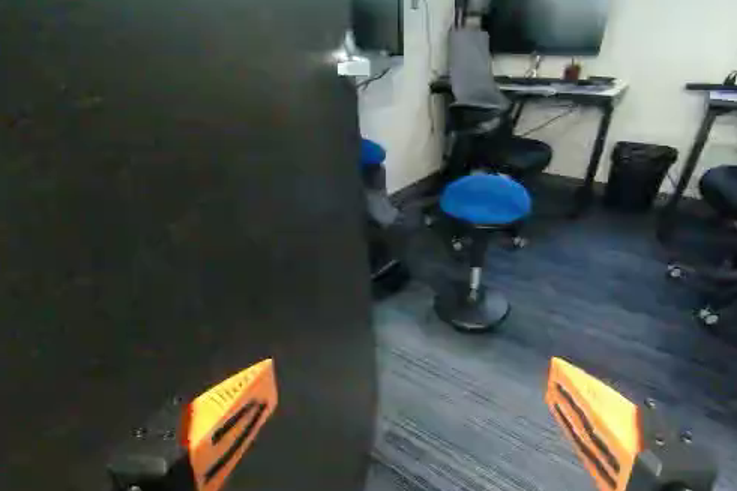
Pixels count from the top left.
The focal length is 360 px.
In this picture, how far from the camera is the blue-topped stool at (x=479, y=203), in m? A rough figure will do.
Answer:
1.3 meters
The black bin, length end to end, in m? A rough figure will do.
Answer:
0.4 meters
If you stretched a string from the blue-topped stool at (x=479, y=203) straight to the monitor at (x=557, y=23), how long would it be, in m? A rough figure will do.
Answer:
1.9 meters
